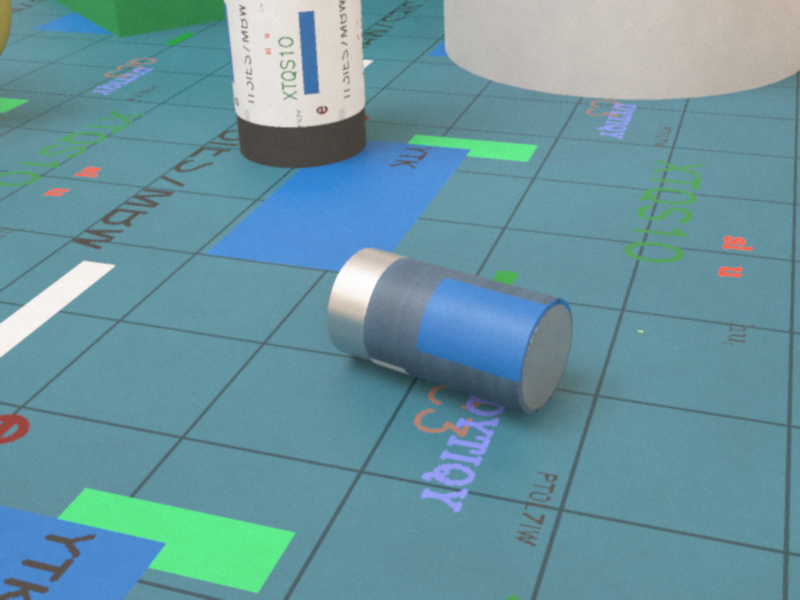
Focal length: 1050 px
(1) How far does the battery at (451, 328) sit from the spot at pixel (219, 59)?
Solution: approximately 30.5 cm
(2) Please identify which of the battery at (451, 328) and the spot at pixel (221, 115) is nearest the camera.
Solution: the battery at (451, 328)
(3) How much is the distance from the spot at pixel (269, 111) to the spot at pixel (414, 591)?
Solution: approximately 21.2 cm
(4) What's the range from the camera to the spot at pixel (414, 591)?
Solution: approximately 18.5 cm
